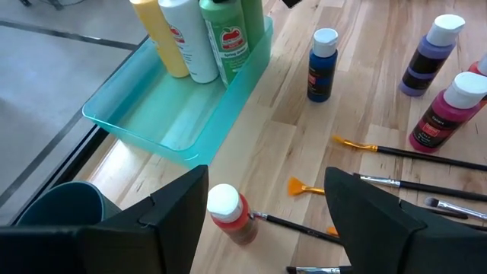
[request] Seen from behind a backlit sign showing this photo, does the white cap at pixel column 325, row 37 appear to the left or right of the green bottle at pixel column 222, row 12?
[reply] Left
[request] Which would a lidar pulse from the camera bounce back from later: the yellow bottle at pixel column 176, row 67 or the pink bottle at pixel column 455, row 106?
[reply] The yellow bottle
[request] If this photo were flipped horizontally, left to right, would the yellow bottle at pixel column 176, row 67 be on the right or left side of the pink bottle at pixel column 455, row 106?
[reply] Right
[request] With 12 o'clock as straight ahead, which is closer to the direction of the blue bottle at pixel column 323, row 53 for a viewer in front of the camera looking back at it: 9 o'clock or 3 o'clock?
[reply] 9 o'clock
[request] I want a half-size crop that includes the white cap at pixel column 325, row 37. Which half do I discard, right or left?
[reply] Left
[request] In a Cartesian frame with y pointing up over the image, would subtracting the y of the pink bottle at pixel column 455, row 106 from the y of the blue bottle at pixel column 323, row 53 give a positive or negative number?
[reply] Positive
